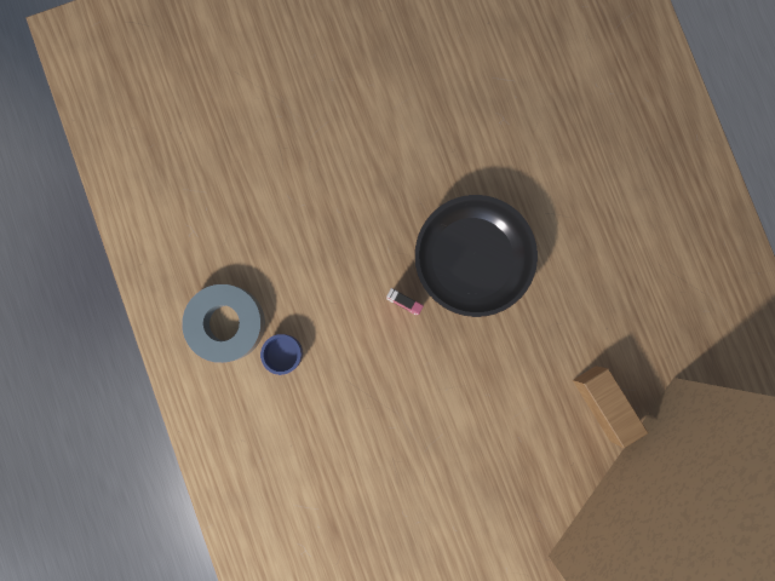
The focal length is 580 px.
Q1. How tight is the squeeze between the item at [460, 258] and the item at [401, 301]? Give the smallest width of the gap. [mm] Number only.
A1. 12

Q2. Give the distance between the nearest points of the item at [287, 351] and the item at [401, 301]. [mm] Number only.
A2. 87

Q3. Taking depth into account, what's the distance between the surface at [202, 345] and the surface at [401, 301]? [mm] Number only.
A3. 180

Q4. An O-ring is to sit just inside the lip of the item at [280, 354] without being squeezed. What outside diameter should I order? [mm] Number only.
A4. 30

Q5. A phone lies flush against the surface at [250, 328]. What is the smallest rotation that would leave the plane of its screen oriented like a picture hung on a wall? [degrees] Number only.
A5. 90

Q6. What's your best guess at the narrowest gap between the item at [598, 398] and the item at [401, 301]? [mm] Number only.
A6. 152

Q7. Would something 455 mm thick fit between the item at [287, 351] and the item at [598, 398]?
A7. No

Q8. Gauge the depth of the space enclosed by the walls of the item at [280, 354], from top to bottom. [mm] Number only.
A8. 16

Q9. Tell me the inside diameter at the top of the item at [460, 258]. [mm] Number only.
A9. 99

